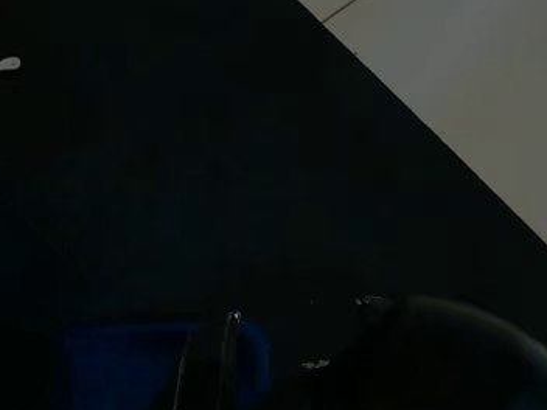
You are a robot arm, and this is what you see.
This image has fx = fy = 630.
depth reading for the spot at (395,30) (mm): 1049
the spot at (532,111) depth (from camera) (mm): 1004
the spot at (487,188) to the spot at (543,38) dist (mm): 316
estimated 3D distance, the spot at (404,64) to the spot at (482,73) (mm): 126
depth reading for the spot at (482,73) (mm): 1026
